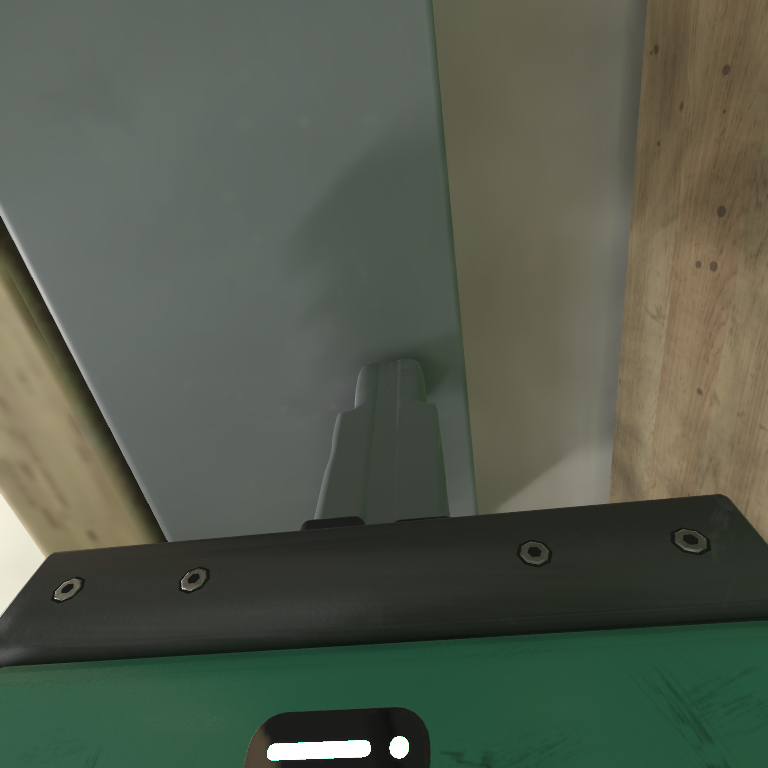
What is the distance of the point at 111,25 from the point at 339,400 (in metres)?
0.113

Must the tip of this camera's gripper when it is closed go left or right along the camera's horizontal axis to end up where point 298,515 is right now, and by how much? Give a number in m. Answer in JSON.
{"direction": "left", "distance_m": 0.035}

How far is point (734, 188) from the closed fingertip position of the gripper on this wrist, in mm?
665

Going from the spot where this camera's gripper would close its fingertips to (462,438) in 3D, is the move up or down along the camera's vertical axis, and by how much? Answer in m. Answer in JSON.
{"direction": "down", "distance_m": 0.019}

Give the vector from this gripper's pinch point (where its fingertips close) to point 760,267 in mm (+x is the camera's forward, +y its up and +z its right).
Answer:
(433, 143, 457)

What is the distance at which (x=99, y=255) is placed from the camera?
131mm

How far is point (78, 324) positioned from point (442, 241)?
4.25 inches

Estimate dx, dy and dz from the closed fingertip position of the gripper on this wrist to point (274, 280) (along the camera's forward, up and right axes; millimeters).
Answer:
(-21, 31, -35)

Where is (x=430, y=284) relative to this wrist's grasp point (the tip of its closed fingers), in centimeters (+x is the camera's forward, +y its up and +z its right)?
(-1.1, 3.2, 1.1)

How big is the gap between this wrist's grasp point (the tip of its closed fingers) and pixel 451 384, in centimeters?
2.2

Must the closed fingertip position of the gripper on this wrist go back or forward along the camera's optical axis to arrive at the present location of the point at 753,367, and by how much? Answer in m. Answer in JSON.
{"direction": "forward", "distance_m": 0.477}

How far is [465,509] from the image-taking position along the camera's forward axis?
19.9 centimetres

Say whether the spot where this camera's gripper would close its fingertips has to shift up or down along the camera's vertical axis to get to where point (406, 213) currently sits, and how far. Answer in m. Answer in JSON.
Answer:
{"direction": "up", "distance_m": 0.051}

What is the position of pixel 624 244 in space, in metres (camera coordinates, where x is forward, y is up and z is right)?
(0.904, 0.258, 0.445)

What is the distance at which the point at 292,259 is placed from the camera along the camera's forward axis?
14.2 centimetres

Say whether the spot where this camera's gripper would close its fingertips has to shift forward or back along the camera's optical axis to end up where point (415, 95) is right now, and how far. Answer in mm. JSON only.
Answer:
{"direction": "back", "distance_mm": 35}

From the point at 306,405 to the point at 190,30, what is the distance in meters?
0.104

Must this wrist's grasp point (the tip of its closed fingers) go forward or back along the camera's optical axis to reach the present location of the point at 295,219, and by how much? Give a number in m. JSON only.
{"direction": "back", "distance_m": 0.028}

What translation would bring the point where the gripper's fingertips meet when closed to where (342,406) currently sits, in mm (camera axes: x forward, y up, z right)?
(2, -7, -17)

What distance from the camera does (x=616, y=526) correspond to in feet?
0.231
